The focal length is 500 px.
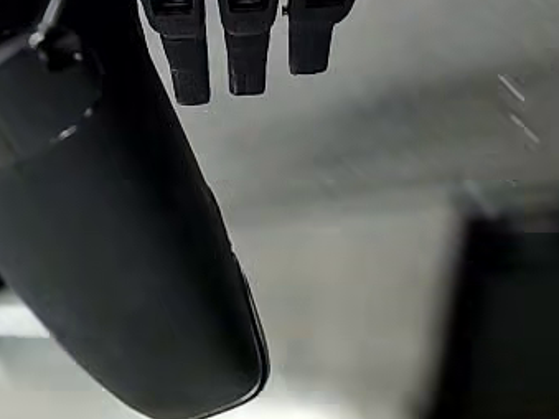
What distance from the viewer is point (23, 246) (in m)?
0.062

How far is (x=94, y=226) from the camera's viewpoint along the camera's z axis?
63mm

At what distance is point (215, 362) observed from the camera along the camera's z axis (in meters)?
0.092

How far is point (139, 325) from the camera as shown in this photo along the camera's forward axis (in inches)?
3.04

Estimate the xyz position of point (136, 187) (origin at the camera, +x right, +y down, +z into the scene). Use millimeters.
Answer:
(-19, -3, 65)

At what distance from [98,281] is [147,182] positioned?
0.016 metres

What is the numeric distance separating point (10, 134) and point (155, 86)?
2.3 cm

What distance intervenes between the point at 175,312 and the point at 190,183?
0.021 m

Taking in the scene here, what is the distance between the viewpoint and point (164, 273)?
75 mm

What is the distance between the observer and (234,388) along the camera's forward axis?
10.0cm

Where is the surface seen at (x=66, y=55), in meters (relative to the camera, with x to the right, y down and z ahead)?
(-0.023, -0.016, 0.049)

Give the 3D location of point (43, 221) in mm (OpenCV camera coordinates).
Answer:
(-30, 2, 60)

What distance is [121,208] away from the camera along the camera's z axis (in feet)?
0.211

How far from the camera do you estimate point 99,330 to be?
0.076 metres

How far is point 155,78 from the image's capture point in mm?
67
